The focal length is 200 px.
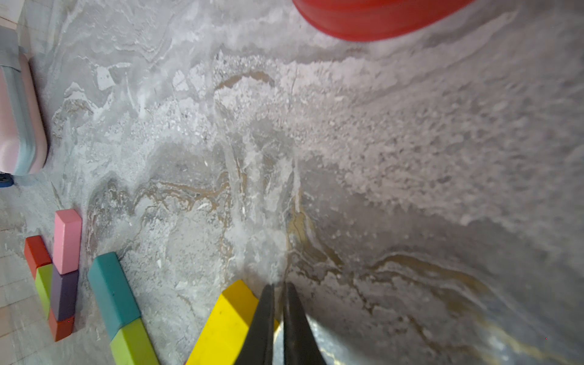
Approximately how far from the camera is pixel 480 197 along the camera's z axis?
0.064 metres

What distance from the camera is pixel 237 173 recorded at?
0.370 ft

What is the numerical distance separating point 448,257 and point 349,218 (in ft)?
0.110

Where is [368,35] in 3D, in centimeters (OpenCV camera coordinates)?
(3.3, -5.0, 7.6)

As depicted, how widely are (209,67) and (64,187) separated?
26.8cm

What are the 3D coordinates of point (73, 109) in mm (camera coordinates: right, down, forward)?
(-227, -72, 224)

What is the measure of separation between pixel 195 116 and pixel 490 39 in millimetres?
134

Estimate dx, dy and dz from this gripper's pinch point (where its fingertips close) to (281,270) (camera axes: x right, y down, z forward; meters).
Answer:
(0.000, -0.009, 0.006)

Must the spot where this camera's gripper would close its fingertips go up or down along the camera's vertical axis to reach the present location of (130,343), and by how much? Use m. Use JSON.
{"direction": "down", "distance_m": 0.066}

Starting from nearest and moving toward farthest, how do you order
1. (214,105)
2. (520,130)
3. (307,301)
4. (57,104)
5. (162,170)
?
(520,130)
(307,301)
(214,105)
(162,170)
(57,104)

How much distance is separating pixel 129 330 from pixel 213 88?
0.601ft

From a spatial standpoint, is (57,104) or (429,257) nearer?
(429,257)

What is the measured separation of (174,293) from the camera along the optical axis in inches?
5.74

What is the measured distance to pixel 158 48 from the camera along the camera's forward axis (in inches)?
5.61

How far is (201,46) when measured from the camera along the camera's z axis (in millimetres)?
121

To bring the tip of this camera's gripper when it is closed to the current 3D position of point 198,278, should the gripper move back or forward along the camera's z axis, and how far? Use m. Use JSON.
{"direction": "forward", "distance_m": 0.037}

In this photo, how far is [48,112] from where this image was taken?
268 mm

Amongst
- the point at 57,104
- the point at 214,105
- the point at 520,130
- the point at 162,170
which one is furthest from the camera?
the point at 57,104

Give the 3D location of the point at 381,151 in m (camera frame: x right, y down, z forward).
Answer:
(0.038, -0.010, 0.077)

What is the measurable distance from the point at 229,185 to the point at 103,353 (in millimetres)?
250

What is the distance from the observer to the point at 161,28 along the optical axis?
14.0cm

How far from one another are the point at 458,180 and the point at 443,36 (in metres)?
0.044

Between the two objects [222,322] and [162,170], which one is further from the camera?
[162,170]

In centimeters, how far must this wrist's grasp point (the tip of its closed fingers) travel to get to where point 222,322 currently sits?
3.4

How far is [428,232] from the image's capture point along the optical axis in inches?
2.79

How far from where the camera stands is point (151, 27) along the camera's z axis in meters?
0.146

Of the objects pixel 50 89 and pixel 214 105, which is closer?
pixel 214 105
